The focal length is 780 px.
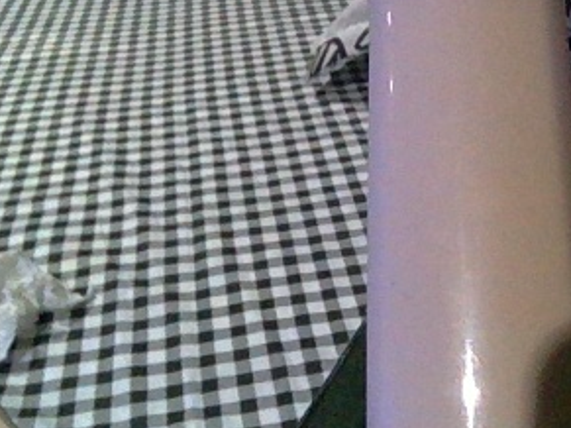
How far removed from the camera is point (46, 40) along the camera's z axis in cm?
94.8

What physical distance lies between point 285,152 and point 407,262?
2.030 ft

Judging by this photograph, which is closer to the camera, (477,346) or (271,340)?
(477,346)

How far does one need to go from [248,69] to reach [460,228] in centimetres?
78.0

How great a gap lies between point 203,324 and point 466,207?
46.7 centimetres

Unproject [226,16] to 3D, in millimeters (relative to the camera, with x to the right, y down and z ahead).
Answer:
(-70, -241, 958)

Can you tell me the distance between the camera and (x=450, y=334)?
0.073m

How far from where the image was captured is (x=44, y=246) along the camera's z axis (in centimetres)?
62.2

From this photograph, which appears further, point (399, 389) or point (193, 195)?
point (193, 195)

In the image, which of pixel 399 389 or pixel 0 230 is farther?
pixel 0 230

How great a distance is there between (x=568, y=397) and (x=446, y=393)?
0.012 metres

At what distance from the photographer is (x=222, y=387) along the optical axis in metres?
0.488

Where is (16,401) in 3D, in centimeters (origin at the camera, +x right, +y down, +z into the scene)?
(-15.9, 11.2, 49.9)

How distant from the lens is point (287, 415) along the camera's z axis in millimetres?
465

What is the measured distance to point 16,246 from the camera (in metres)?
0.628

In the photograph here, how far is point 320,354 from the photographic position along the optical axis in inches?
19.63

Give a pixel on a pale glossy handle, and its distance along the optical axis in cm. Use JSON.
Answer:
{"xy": [464, 85], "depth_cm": 8.0}

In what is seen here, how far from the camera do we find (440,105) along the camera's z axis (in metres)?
0.081
